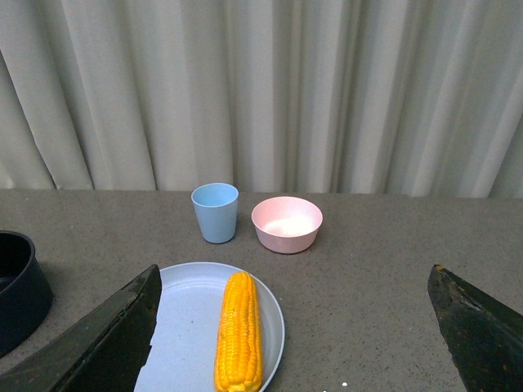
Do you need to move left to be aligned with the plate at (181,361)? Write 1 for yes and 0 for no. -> 1
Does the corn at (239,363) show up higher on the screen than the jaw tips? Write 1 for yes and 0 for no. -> 0
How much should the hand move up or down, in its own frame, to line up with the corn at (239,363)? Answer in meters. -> 0.223 down
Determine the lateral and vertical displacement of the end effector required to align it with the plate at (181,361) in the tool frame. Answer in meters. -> 0.100 to the left, 0.272 down
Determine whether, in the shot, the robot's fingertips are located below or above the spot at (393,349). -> above
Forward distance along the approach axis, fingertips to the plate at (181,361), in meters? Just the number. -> 0.149
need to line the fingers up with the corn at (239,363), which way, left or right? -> left
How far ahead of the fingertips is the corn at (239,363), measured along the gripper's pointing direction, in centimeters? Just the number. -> 11.6
